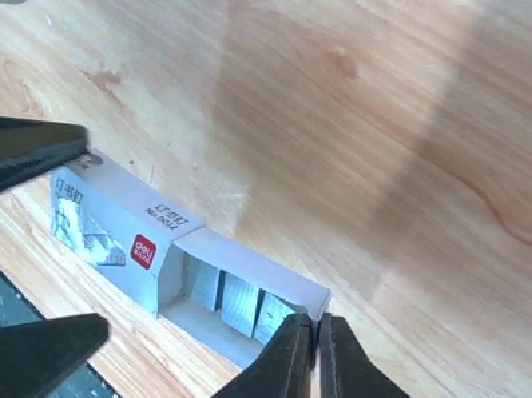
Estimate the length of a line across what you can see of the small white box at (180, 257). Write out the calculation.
Physical size ≈ 3.2 cm
Edges: (149, 310), (203, 220)
Apparent size = sqrt((203 - 149)^2 + (310 - 220)^2) = 105 px
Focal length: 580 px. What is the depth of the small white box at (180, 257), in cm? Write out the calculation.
Depth = focal length * physical size / apparent size = 580 * 3.2 / 105 = 17.7 cm
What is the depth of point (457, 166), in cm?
14.1
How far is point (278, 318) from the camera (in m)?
0.16
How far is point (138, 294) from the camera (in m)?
0.17
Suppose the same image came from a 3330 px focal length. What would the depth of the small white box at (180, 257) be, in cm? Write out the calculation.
Depth = focal length * physical size / apparent size = 3330 * 3.2 / 105 = 101.5 cm
